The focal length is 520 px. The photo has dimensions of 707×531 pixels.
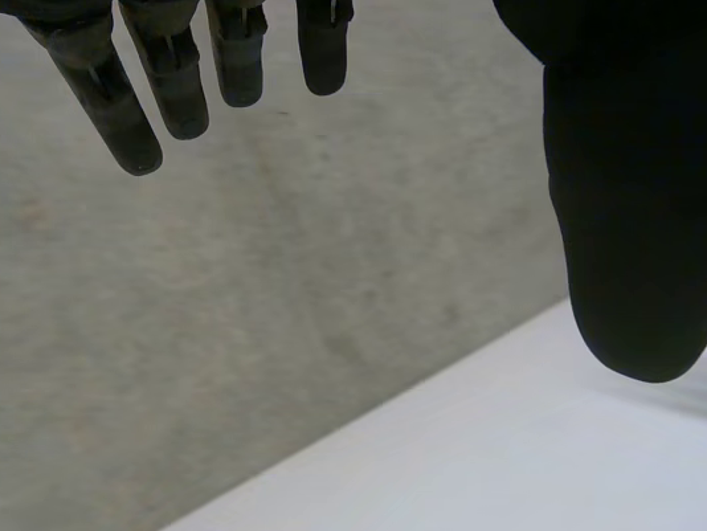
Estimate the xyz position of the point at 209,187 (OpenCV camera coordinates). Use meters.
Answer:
(-0.180, -0.097, 0.651)

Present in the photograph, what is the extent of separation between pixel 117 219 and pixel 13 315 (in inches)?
6.11

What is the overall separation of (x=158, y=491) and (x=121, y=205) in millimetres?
351

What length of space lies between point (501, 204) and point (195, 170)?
46.5cm

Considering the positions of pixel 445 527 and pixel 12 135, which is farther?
pixel 12 135

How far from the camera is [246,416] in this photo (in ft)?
2.180

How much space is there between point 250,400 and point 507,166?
529 mm

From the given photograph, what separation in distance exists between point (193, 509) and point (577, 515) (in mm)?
453

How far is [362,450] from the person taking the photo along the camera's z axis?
0.633 metres

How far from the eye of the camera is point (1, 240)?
1.844 ft

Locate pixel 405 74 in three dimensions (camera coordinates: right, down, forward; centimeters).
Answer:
(7.5, -27.5, 76.3)

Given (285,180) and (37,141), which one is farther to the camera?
(285,180)

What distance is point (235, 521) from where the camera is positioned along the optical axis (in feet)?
1.893

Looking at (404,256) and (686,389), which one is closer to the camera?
(686,389)

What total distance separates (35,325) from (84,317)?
0.051 metres

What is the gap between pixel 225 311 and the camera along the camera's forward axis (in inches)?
25.83

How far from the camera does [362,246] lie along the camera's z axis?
2.399 feet

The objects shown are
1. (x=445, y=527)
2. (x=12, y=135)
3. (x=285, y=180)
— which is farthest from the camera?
(x=285, y=180)

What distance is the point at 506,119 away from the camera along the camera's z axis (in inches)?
32.81

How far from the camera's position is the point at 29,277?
57.2cm

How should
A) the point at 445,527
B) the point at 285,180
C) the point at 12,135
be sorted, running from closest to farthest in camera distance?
the point at 445,527
the point at 12,135
the point at 285,180

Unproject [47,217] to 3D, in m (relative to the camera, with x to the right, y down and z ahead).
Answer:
(-0.347, -0.054, 0.580)

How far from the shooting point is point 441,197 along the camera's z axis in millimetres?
783
